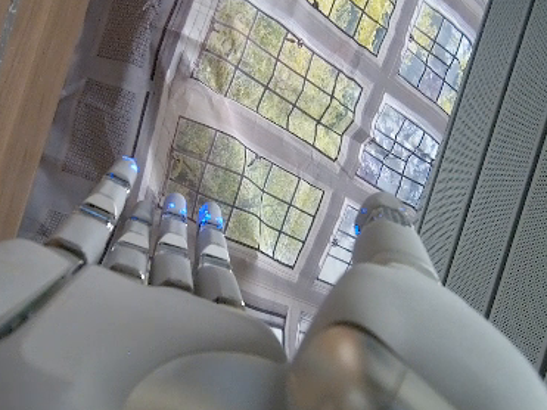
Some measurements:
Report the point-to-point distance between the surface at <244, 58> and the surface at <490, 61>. 156.2 centimetres.
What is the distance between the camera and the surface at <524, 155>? 149.4 centimetres.
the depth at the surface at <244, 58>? 59.2 centimetres.
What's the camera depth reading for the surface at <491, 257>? 145.3 centimetres.
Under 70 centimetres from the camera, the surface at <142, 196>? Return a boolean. True
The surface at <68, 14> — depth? 45.2 centimetres.
